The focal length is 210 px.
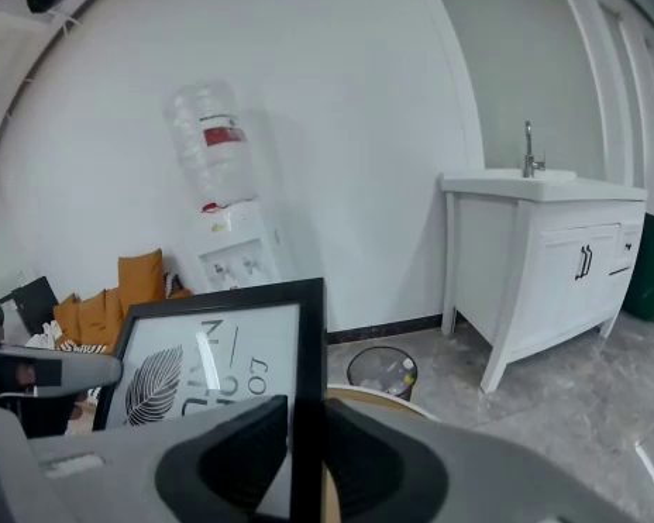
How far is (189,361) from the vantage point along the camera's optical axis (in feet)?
0.379

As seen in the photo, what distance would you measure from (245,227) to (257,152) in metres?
0.439

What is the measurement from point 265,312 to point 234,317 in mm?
22

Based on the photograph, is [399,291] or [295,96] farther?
[399,291]

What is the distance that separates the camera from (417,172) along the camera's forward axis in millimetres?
981

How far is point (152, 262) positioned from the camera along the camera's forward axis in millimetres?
913

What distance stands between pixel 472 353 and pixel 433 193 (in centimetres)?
76.5

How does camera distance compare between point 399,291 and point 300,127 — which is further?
point 399,291

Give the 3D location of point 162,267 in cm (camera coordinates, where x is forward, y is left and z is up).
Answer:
(104.7, 96.6, -0.8)

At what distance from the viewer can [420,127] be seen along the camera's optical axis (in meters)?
0.920

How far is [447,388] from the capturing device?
2.209 feet

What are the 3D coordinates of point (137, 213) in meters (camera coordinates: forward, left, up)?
(0.959, 1.082, 0.317)

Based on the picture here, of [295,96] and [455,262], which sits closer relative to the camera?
[295,96]

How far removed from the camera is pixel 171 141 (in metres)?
0.874

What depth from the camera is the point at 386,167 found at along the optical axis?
3.185 feet

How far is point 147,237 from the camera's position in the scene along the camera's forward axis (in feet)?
3.287

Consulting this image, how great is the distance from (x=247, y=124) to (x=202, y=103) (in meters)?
0.281

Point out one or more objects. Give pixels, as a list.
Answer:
- white sink cabinet (540,274)
- small waste bin (382,365)
